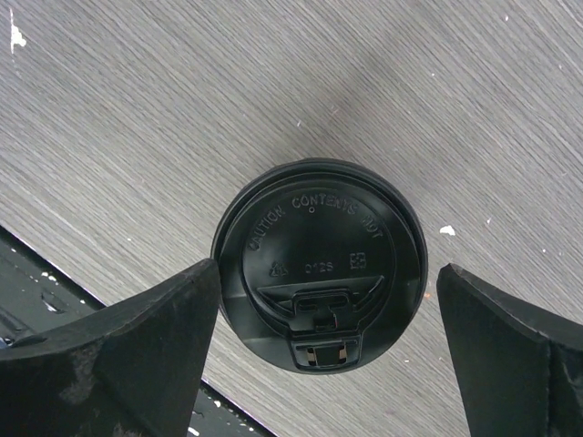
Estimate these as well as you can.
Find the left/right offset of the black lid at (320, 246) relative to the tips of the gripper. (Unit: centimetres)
0.3cm left.
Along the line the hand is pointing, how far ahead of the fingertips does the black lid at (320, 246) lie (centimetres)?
About 0.6cm.
